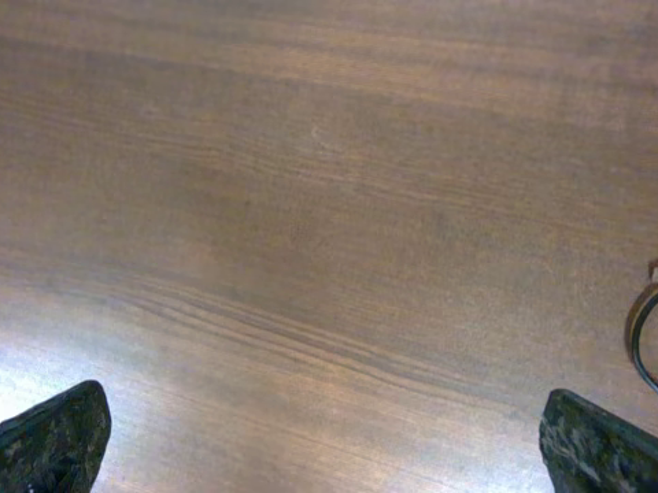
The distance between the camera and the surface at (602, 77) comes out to 42 centimeters.
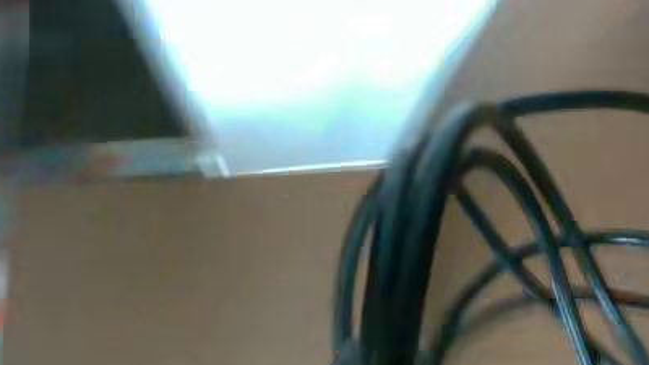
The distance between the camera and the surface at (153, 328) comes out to 101 centimeters.
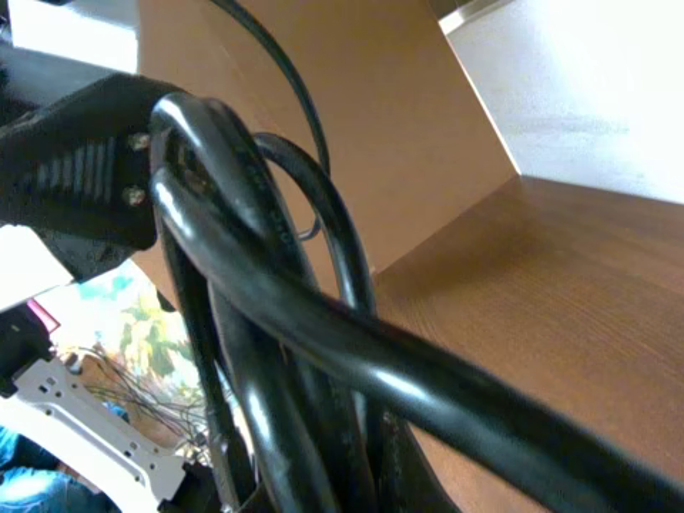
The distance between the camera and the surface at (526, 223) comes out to 88 centimeters.
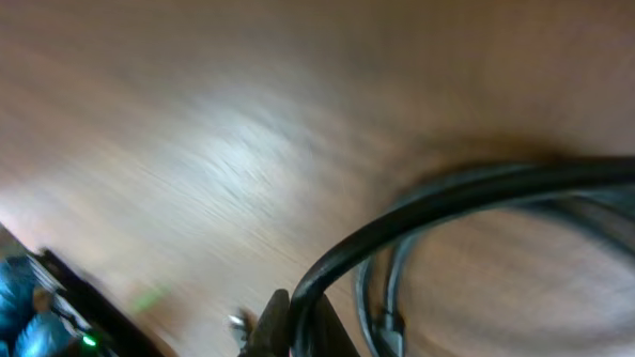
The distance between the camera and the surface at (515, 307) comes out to 13 centimeters.
